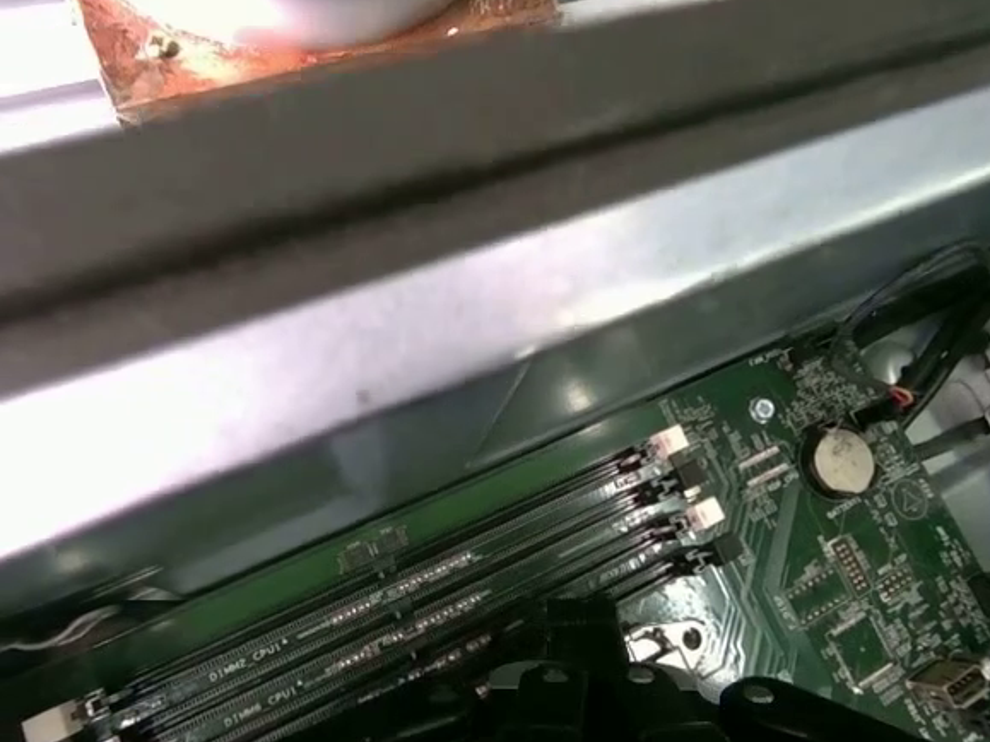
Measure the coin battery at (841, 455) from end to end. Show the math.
Physical size: about 2.1 cm
Opposite edges: (841, 428), (841, 498)
Size in pixels = 498 - 428 = 70 px
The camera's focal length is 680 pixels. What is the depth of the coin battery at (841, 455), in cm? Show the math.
Depth = focal length * physical size / size in pixels = 680 * 2.1 / 70 = 20.4 cm
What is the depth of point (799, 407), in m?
0.209
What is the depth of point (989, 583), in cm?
20.2
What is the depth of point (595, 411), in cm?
18.5
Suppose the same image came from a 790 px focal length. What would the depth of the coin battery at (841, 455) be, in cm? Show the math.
Depth = focal length * physical size / size in pixels = 790 * 2.1 / 70 = 23.7 cm
